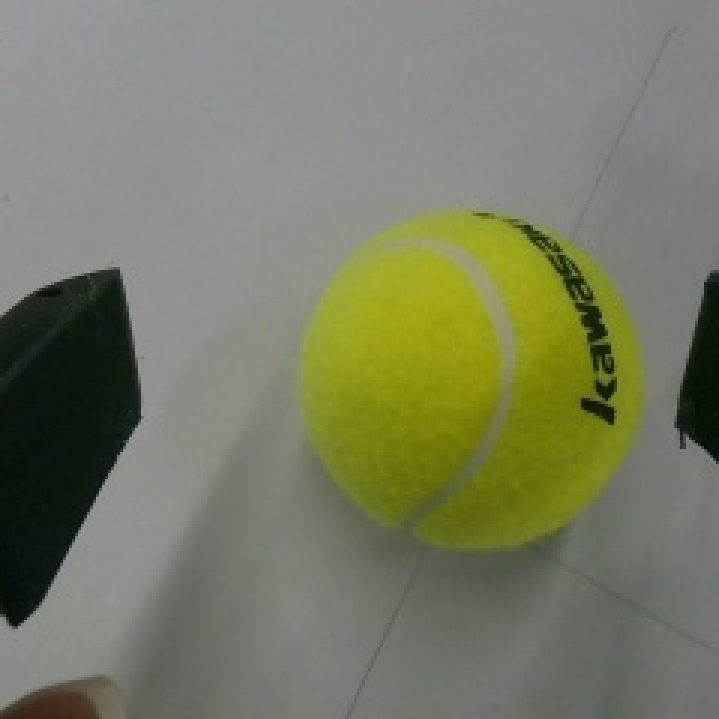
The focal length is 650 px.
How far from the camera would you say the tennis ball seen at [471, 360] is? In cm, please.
10.5 centimetres
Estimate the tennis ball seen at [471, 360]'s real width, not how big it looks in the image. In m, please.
0.062 metres
